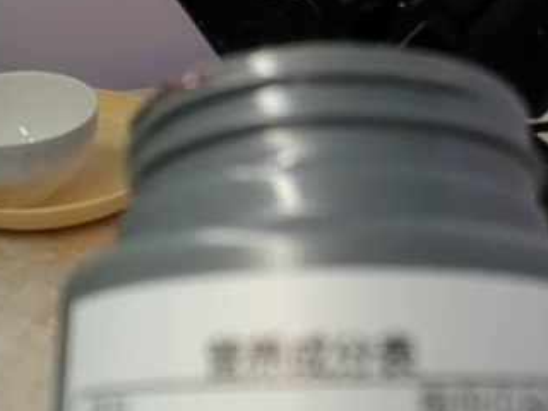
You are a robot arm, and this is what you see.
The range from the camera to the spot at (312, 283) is 5.7 cm.
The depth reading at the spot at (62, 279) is 52.5 cm.
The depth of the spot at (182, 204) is 7.1 cm.
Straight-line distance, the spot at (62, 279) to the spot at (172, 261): 48.0 cm.
